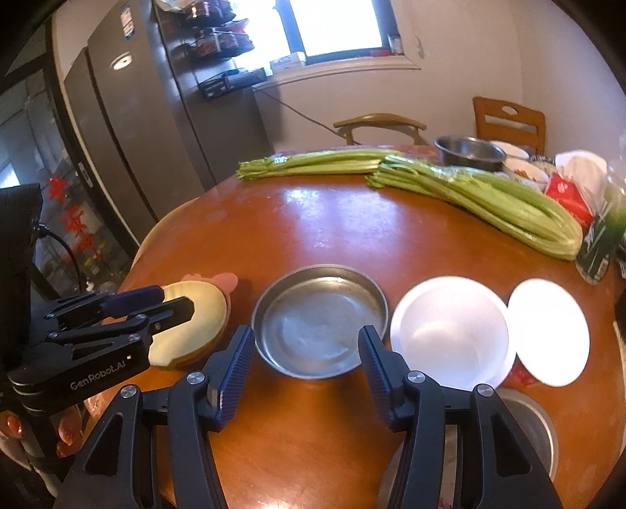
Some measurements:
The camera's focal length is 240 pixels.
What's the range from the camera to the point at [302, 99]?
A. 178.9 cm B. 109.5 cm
B. 109.5 cm
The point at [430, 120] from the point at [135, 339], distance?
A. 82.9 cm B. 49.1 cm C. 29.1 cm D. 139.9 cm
D. 139.9 cm
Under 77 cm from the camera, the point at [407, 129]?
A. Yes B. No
B. No
